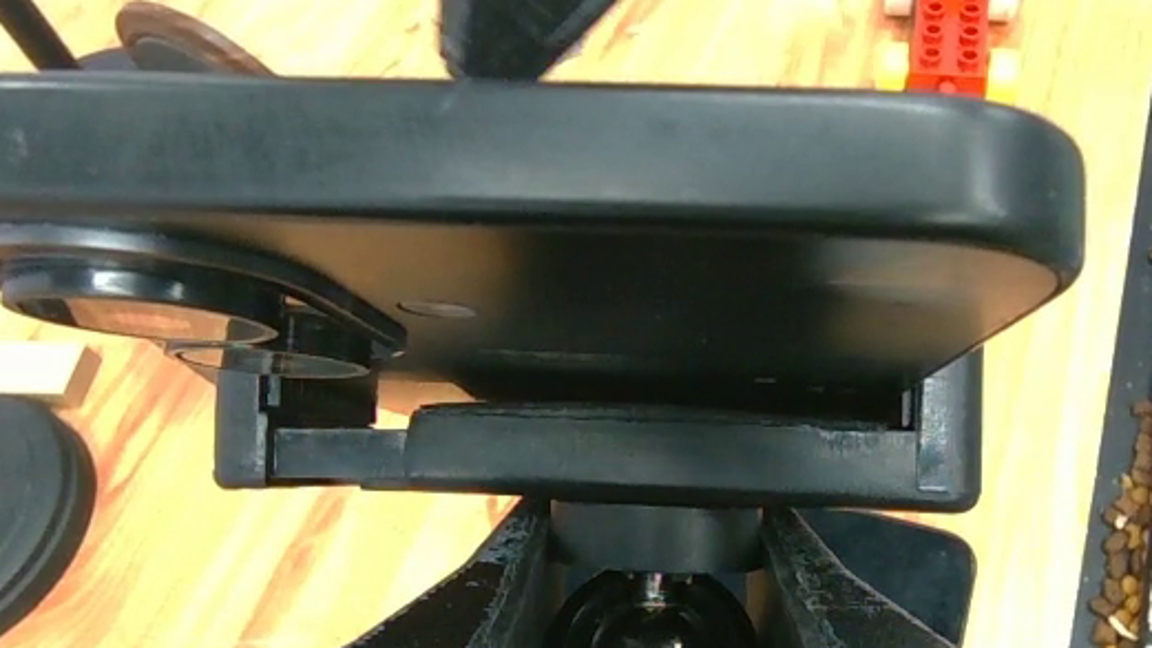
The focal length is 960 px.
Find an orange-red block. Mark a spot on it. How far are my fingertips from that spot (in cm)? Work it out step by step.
Where the fingertips would meet: pixel (660, 510), depth ≈ 14.9 cm
Orange-red block: pixel (943, 45), depth ≈ 42.1 cm
Ahead = object depth - fingertip depth = 42.1 - 14.9 = 27.2 cm
Right of the fingertips ≈ 12.2 cm
Down from the fingertips ≈ -17.4 cm
Distance = √(ahead² + right² + down²) = √(27.2² + 12.2² + (-17.4)²) = 34.5 cm
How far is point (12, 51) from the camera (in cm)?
53.1
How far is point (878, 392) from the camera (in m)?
0.111
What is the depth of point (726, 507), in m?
0.116
